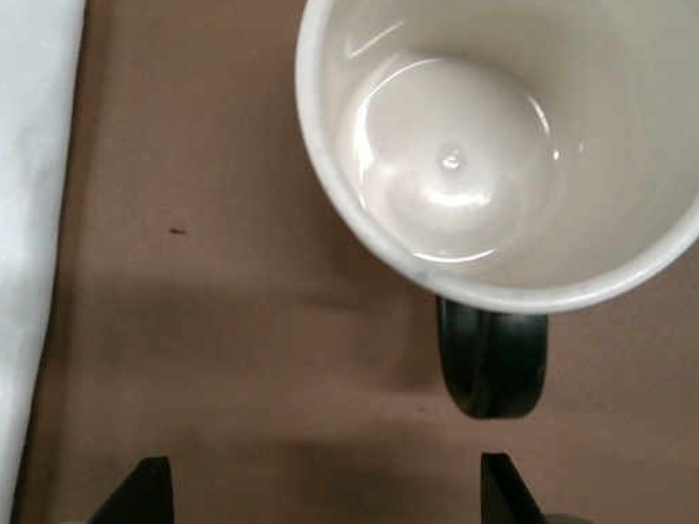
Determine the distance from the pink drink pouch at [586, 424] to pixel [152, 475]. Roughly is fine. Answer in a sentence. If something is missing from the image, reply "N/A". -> N/A
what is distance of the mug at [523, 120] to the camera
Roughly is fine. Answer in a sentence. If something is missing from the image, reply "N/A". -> That's 18 centimeters.
